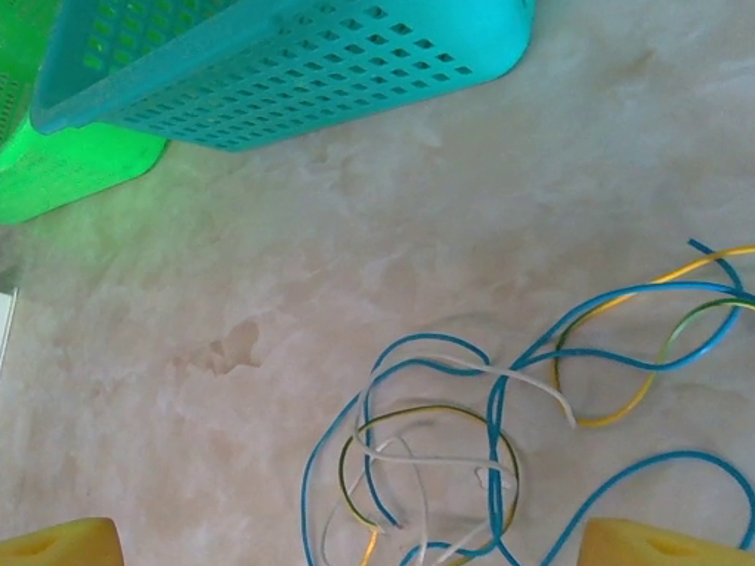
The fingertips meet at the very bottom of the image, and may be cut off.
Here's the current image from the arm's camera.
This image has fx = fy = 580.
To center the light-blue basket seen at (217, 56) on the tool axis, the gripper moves four centimetres left and seven centimetres up.
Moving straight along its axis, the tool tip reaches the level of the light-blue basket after fourteen centimetres.
